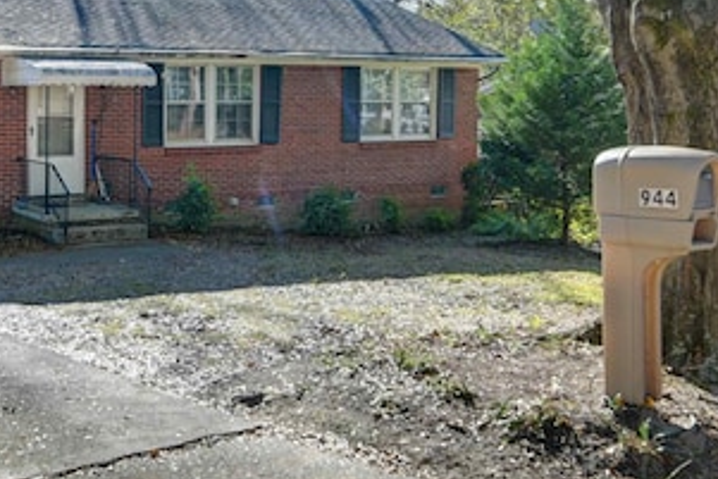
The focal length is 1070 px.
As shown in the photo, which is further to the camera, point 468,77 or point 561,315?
point 468,77

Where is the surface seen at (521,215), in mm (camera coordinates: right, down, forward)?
(2732, -420, 18652)

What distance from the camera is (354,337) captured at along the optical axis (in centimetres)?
850

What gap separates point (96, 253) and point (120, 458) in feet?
26.9

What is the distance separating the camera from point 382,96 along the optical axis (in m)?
18.2

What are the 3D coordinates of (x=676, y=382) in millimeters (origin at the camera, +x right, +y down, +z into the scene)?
(1867, 844, 6660)

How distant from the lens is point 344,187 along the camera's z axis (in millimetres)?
17744

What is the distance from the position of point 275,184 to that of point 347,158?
1436 mm

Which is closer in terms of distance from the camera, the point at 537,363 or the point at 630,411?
the point at 630,411

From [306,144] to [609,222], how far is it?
1179 centimetres

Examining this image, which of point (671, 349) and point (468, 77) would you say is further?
point (468, 77)

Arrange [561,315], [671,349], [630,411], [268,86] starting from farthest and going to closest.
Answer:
[268,86] > [561,315] > [671,349] > [630,411]

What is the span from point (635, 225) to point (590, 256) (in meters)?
10.7

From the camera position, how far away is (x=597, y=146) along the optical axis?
55.1ft

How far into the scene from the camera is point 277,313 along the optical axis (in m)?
9.79

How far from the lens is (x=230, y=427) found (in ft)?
19.7

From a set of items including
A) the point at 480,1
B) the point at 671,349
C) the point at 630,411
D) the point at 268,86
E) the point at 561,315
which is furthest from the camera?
the point at 480,1

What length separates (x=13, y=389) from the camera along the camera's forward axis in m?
6.66

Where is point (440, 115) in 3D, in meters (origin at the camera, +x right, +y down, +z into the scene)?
(1.40, -2.18, 18.87)

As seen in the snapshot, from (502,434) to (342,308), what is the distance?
4.56 metres

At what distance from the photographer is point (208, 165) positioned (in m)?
16.2

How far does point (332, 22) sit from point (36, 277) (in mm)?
8976

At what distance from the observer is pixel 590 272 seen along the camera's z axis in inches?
560
